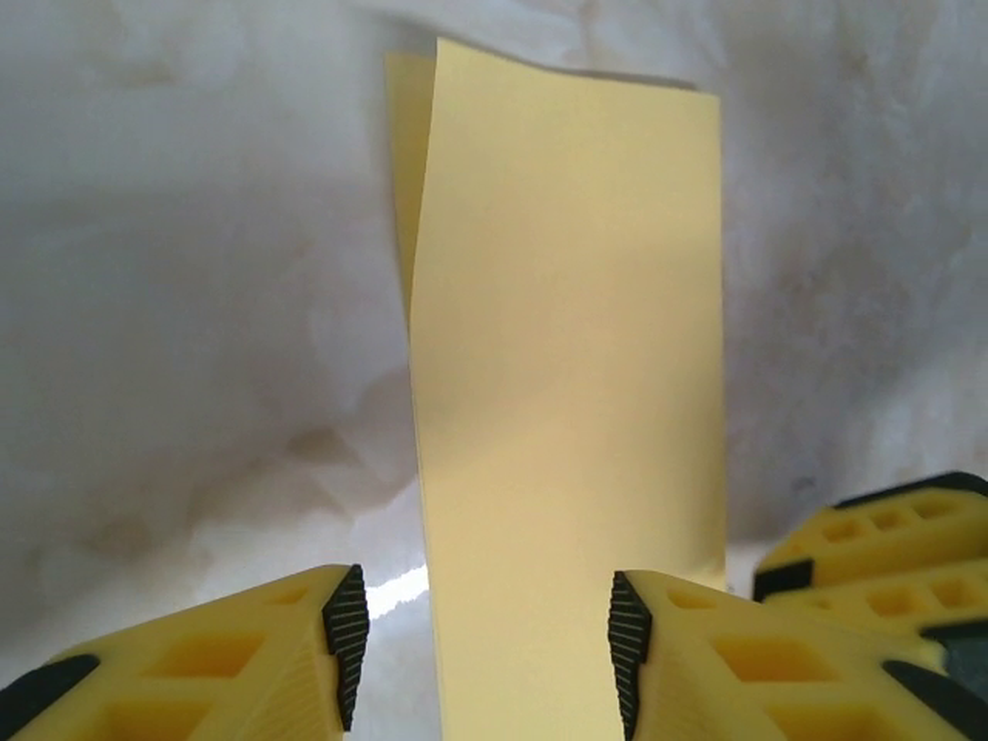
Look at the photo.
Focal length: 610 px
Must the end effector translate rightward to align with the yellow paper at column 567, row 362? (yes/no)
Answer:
yes
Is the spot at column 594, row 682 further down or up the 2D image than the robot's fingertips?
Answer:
In the 2D image, the spot at column 594, row 682 appears further down.
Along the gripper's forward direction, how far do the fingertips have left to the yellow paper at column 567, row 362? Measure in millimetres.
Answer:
Around 69 mm forward.
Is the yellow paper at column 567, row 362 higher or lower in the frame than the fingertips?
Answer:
In the frame, the yellow paper at column 567, row 362 appears higher than the fingertips.
